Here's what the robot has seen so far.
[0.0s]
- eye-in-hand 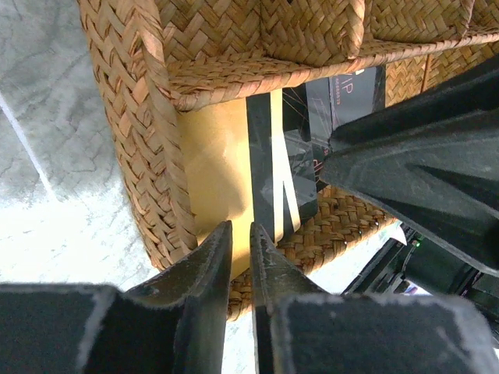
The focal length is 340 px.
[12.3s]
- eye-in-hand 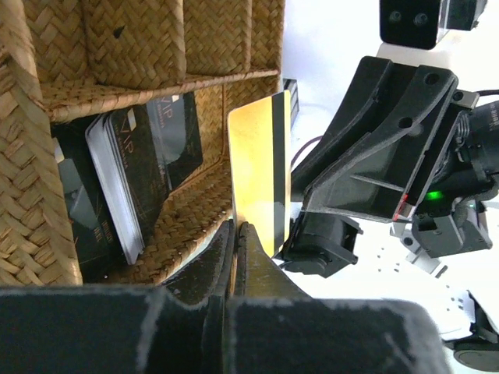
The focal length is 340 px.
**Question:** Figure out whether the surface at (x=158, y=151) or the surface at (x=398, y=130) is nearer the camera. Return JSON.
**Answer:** {"answer": "surface at (x=398, y=130)"}

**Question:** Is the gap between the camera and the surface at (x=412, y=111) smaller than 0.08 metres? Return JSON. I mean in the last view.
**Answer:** {"answer": false}

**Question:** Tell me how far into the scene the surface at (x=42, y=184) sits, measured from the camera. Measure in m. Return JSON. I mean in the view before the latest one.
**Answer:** {"answer_m": 0.141}

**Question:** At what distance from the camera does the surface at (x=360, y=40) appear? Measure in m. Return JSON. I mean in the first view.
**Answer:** {"answer_m": 0.130}

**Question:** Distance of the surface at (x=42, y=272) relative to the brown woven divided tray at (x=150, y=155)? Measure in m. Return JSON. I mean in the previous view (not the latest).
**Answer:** {"answer_m": 0.091}

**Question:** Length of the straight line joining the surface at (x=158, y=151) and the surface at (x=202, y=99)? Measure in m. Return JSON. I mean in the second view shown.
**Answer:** {"answer_m": 0.091}

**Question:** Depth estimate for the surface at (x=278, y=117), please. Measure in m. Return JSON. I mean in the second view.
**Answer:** {"answer_m": 0.155}

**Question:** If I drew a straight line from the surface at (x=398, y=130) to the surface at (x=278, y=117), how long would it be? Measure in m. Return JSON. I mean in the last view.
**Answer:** {"answer_m": 0.083}

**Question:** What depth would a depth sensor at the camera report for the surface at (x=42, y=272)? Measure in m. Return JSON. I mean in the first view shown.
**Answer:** {"answer_m": 0.155}

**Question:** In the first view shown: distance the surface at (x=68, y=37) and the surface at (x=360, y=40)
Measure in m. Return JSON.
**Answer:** {"answer_m": 0.111}

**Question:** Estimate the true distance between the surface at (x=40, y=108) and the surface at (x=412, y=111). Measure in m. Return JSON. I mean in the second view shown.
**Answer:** {"answer_m": 0.188}

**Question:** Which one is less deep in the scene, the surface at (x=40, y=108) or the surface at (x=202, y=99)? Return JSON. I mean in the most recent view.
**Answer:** {"answer": "surface at (x=40, y=108)"}

